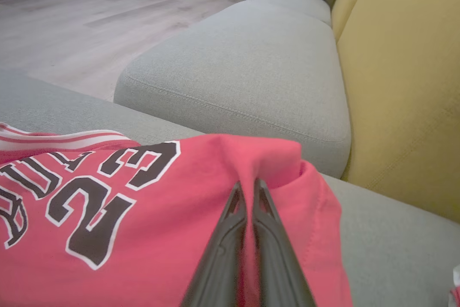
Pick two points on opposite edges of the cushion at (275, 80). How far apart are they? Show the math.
True size ≈ 49.6 cm
Opposite edges: (162, 42), (346, 104)
Size in pixels = √((346 − 162)² + (104 − 42)²) = 194 px
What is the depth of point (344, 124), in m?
0.481
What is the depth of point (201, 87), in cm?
44.6
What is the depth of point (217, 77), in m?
0.463
